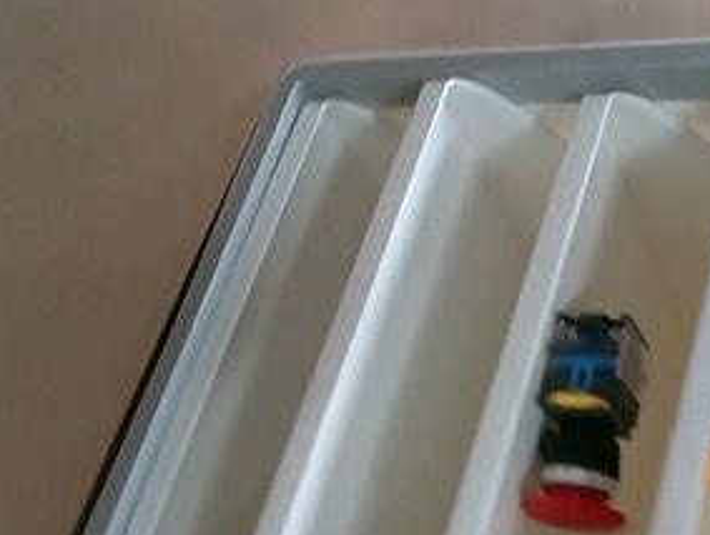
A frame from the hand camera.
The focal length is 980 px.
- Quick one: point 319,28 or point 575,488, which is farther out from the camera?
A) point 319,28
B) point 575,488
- A)
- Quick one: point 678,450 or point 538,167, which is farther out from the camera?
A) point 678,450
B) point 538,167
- B)
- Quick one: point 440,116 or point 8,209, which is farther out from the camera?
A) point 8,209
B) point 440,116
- B)
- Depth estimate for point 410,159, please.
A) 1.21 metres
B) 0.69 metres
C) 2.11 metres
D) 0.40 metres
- D)
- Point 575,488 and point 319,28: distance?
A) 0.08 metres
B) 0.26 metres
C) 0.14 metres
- B)
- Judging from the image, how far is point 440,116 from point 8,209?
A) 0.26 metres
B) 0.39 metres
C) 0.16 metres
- C)
